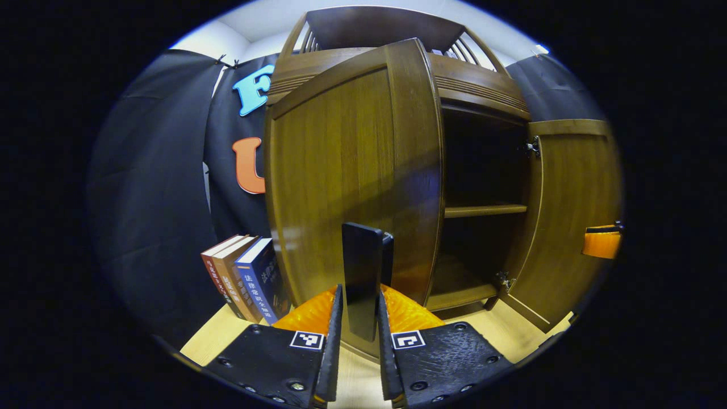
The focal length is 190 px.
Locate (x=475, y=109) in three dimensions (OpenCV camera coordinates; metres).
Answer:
(0.214, -0.207, 0.249)

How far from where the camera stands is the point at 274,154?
0.248 meters

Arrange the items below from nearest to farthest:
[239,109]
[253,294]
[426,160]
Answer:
1. [426,160]
2. [253,294]
3. [239,109]

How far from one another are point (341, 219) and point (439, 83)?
315 mm

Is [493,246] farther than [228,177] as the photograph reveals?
No

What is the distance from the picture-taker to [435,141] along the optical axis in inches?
4.48

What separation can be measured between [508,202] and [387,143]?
39.4cm

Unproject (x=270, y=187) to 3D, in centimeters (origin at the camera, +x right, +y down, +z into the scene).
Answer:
(-14.8, -3.4, 26.5)

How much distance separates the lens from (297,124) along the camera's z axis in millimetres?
202

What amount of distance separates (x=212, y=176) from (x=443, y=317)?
1.079 meters

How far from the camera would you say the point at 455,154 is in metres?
0.548

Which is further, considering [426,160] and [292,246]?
[292,246]

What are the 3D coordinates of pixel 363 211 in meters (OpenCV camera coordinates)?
(0.001, 0.005, 0.167)

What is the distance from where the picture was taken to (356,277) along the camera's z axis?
0.123 m

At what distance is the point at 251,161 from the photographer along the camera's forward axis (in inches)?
25.79

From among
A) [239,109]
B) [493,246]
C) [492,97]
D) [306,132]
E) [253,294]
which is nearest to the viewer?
[306,132]

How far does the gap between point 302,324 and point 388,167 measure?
0.453 feet

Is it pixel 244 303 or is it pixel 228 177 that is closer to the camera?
pixel 244 303

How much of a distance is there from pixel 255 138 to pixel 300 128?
0.617m

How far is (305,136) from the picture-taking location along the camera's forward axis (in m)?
0.197

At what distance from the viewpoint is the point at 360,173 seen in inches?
6.33

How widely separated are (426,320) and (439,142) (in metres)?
0.128

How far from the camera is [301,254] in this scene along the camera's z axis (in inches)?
10.14
